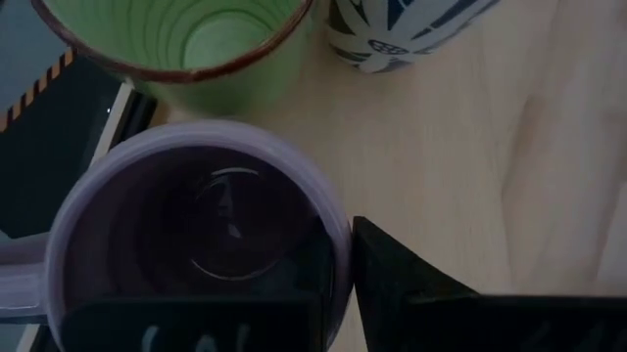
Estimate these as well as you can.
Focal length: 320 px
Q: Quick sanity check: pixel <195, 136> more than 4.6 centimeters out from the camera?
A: Yes.
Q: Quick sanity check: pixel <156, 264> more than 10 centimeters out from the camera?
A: Yes.
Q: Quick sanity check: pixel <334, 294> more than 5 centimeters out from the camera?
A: Yes.
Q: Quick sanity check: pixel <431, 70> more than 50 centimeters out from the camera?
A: No.
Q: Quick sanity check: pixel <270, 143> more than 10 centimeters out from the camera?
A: No.
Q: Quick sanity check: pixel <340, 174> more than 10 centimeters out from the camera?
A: Yes.
